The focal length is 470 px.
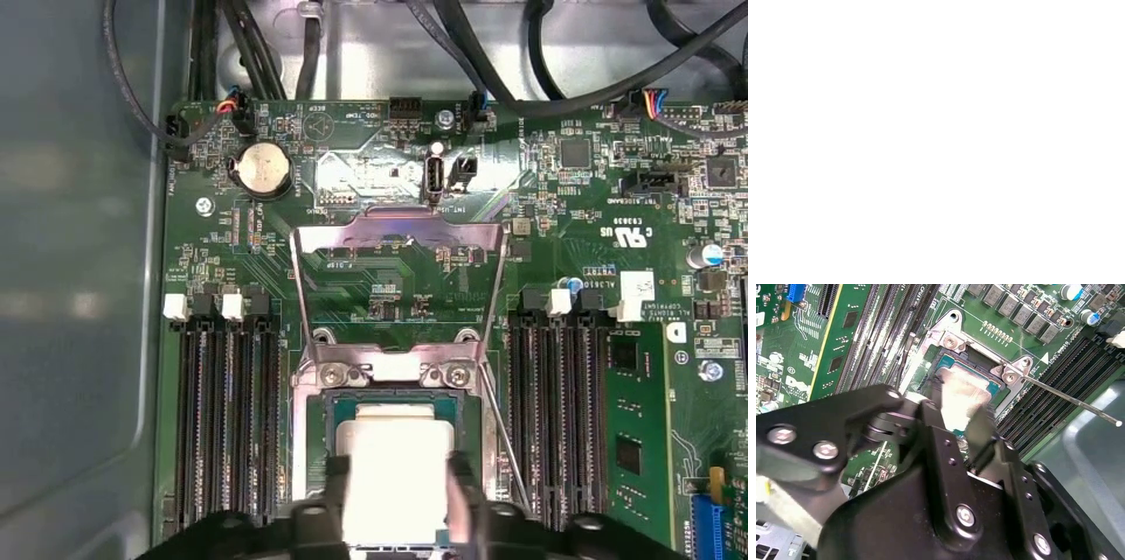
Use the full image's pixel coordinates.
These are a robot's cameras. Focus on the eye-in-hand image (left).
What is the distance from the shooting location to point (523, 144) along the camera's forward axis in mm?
184

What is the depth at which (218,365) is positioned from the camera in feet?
0.57

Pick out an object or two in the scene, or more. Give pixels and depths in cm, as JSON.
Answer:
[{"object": "cpu", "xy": [398, 459], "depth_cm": 16.3}]

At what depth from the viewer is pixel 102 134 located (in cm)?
14.6

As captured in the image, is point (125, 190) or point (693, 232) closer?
point (125, 190)

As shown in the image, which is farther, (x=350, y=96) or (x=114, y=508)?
(x=350, y=96)

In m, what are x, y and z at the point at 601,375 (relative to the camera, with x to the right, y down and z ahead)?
(0.084, 0.033, 0.168)

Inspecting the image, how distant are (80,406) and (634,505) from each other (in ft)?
0.58

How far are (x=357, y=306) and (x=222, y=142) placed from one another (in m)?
0.09

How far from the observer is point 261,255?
180 mm

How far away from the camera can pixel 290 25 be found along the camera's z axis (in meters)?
0.21

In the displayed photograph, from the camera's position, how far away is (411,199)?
17.9 centimetres

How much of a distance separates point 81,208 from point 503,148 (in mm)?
150

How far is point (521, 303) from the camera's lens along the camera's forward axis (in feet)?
0.56

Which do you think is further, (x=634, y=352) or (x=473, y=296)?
(x=473, y=296)

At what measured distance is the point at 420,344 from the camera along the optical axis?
0.575ft

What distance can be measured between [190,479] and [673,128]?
23.2 cm

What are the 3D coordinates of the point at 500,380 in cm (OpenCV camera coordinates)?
(4.8, 3.6, 17.4)
